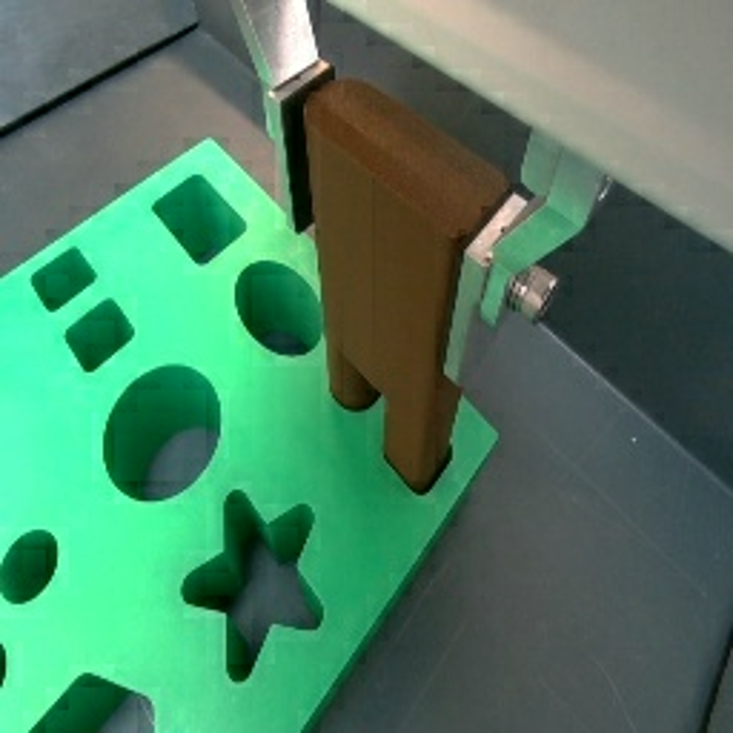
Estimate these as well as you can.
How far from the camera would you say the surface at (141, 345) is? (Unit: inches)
8.9
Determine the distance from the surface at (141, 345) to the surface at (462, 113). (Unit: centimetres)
21.4
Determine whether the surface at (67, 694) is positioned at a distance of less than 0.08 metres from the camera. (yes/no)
No.
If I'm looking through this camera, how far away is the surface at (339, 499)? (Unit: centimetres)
20.0
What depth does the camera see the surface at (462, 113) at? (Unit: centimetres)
27.9
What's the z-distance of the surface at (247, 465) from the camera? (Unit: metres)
0.204
